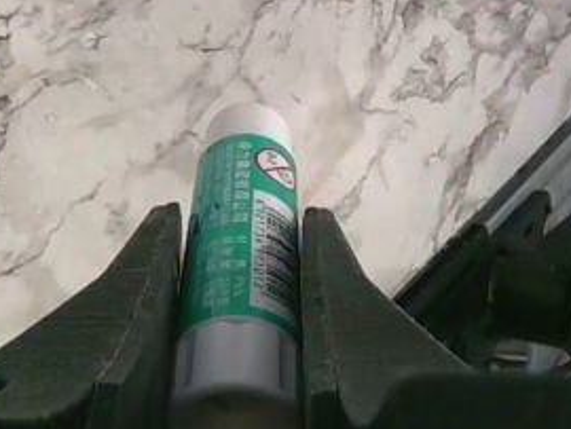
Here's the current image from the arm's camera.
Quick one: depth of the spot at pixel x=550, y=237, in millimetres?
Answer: 671
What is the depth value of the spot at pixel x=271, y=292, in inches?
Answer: 4.8
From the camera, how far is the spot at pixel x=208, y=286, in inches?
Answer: 4.9
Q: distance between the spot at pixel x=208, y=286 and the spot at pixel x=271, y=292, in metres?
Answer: 0.009
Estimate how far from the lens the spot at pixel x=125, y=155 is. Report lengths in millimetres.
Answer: 345
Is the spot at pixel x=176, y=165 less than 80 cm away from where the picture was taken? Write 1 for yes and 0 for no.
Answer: 1
